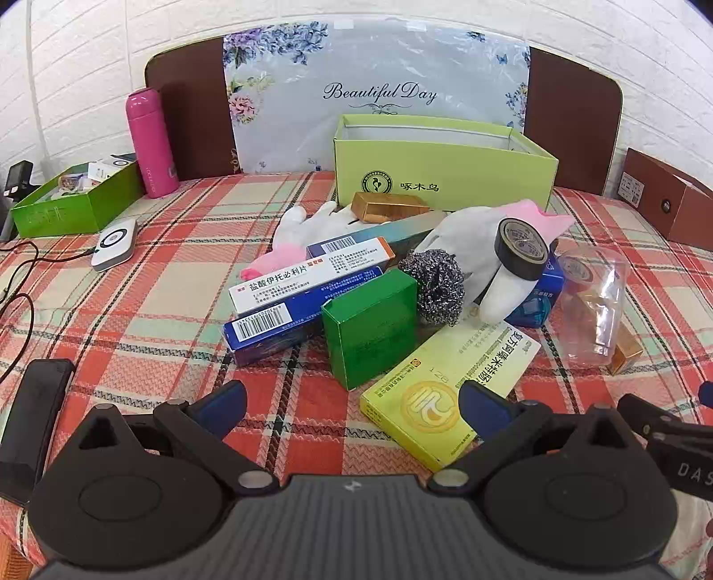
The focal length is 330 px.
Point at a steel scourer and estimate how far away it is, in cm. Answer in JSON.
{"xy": [432, 286], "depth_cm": 20.8}
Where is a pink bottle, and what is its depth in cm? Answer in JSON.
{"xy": [149, 143], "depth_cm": 42.8}
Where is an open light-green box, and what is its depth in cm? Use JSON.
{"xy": [441, 172], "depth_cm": 35.5}
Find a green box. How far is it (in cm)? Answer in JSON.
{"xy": [368, 328], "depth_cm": 19.4}
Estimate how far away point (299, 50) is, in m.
0.39
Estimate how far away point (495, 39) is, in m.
0.35
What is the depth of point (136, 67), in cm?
39.6
